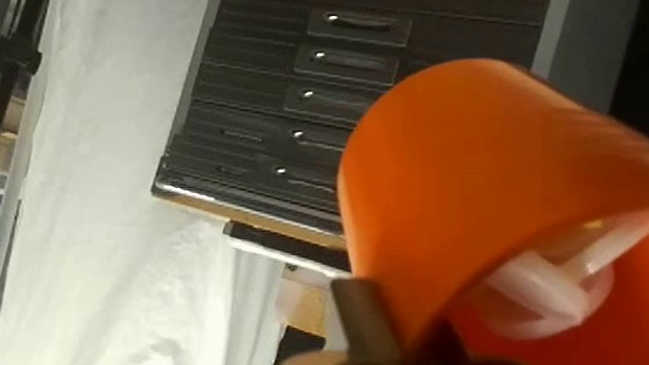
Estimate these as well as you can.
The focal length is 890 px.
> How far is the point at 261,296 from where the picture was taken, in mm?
Around 2451 mm.
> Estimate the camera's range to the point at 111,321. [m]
Looks like 2.101 m.
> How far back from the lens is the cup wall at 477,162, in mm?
Approximately 164 mm.
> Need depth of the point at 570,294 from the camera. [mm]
Roughly 200 mm from the viewpoint.
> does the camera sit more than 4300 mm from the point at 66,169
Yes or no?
No.
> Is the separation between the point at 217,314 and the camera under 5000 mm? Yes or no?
Yes.
